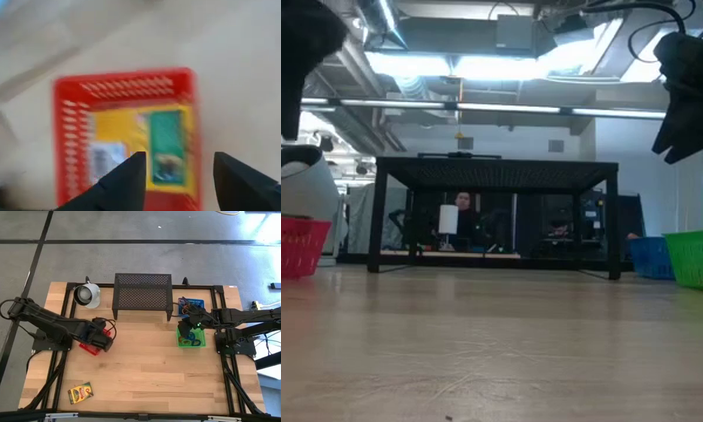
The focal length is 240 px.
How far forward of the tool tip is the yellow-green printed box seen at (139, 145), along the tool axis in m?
To be level with the yellow-green printed box seen at (139, 145), the gripper must still advance 0.095 metres.

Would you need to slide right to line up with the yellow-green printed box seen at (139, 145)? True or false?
false

